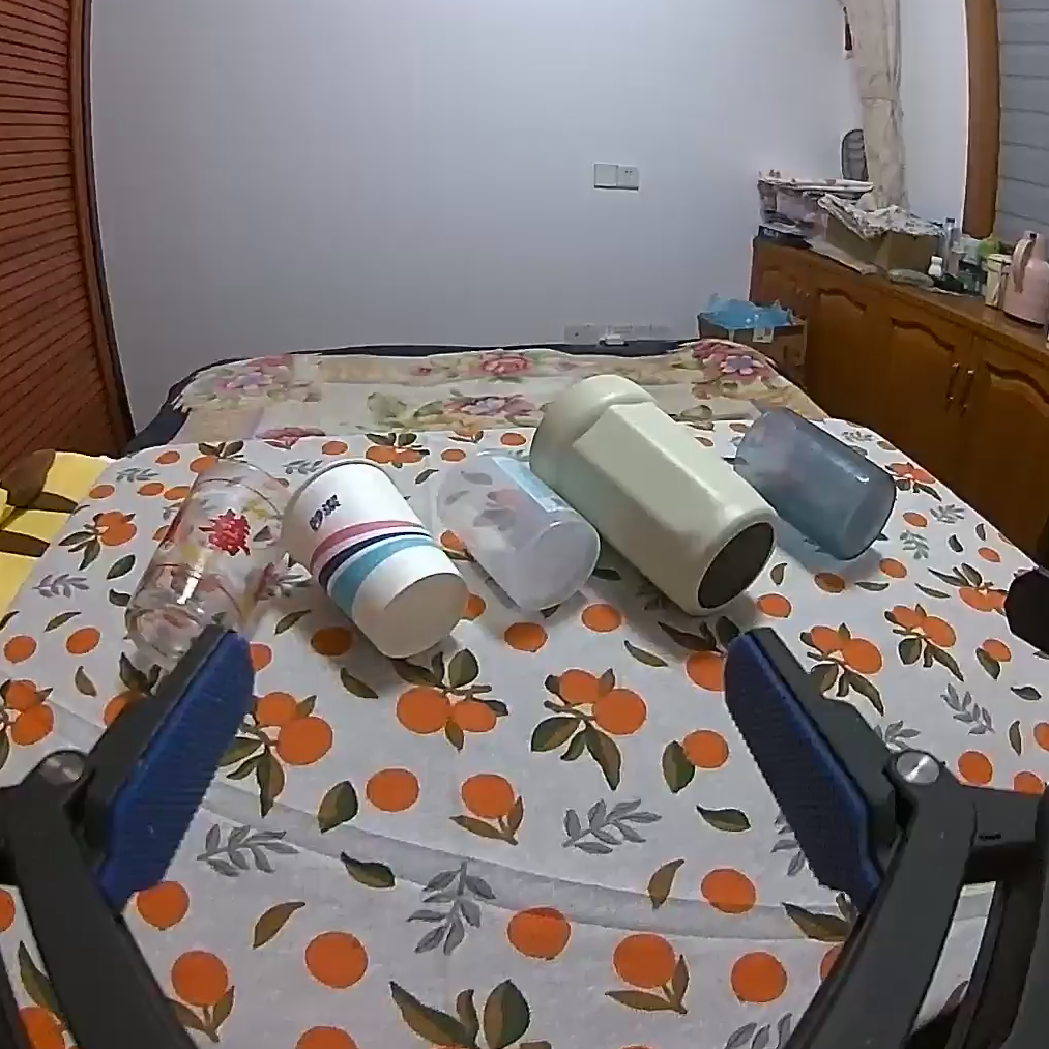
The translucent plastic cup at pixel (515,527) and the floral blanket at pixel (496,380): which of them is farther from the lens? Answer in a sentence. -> When the translucent plastic cup at pixel (515,527) and the floral blanket at pixel (496,380) are compared by camera distance, the farther is the floral blanket.
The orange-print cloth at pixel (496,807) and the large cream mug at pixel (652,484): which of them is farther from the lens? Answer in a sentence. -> When the orange-print cloth at pixel (496,807) and the large cream mug at pixel (652,484) are compared by camera distance, the farther is the large cream mug.
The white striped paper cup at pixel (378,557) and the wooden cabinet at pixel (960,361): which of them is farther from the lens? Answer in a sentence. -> When the white striped paper cup at pixel (378,557) and the wooden cabinet at pixel (960,361) are compared by camera distance, the farther is the wooden cabinet.
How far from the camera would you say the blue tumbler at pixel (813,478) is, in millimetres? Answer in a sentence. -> The z-distance from the camera to the blue tumbler at pixel (813,478) is 354 millimetres.
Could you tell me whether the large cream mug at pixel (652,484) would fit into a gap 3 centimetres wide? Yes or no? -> no
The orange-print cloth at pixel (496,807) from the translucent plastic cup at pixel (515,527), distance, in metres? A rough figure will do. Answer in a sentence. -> The direct distance between the orange-print cloth at pixel (496,807) and the translucent plastic cup at pixel (515,527) works out to 0.14 metres.
